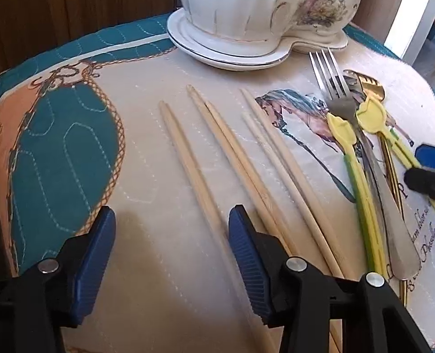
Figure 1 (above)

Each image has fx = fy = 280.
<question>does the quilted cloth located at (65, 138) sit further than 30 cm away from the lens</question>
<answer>no</answer>
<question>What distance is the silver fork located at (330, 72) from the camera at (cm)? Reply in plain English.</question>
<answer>The depth of the silver fork located at (330, 72) is 20.3 cm.</answer>
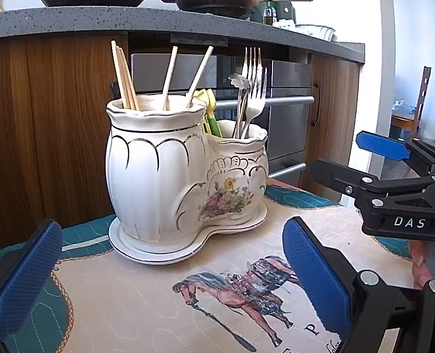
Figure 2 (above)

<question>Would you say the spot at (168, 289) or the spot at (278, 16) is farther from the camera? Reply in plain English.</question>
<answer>Out of the spot at (168, 289) and the spot at (278, 16), the one further from the camera is the spot at (278, 16).</answer>
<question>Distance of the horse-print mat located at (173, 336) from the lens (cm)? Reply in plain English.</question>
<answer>In this image, the depth of the horse-print mat located at (173, 336) is roughly 18.4 cm.</answer>
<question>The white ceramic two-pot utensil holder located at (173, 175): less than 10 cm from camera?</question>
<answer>no</answer>
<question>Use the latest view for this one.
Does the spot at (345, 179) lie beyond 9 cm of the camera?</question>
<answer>yes</answer>
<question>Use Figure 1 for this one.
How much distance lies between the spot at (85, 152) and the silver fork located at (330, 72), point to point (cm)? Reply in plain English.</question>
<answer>The silver fork located at (330, 72) lies at a distance from the spot at (85, 152) of about 19.3 cm.</answer>
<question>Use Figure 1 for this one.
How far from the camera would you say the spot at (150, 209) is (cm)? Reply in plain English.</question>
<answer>In camera coordinates, the spot at (150, 209) has a depth of 13.2 cm.</answer>
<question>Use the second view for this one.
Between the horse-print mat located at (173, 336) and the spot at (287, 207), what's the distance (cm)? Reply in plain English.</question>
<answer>A straight line from the horse-print mat located at (173, 336) to the spot at (287, 207) would be 24.2 cm long.</answer>
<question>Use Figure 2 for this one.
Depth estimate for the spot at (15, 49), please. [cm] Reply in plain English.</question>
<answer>The spot at (15, 49) has a depth from the camera of 31.6 cm.</answer>
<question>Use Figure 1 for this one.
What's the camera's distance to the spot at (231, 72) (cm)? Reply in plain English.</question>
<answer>The camera sees the spot at (231, 72) at a depth of 19.9 cm.</answer>
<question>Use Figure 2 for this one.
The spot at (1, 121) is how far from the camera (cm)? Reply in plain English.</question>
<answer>The distance from the camera to the spot at (1, 121) is 34.3 cm.</answer>
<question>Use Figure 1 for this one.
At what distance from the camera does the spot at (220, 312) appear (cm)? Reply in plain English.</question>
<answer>The camera sees the spot at (220, 312) at a depth of 11.1 cm.</answer>
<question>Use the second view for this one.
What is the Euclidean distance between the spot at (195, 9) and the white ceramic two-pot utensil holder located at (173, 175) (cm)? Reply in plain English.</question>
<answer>A straight line from the spot at (195, 9) to the white ceramic two-pot utensil holder located at (173, 175) would be 81.8 cm long.</answer>
